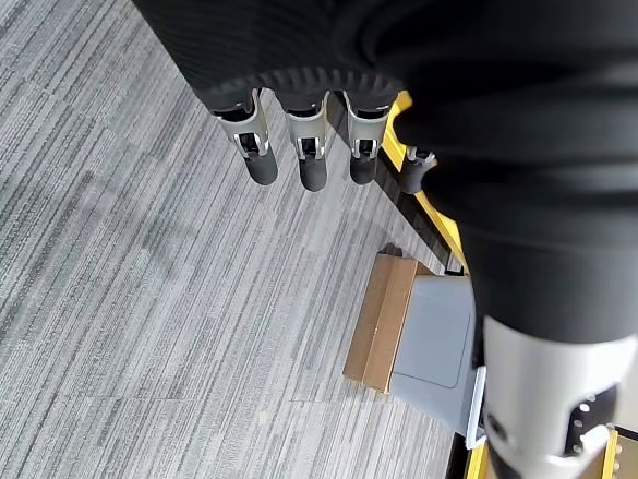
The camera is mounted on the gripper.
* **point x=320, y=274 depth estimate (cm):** 83.8
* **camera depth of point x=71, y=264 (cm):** 48.2
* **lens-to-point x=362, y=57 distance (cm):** 6.6
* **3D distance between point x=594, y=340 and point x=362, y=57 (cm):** 6.8
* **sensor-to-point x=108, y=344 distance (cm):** 51.8
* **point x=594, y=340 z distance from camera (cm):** 6.0
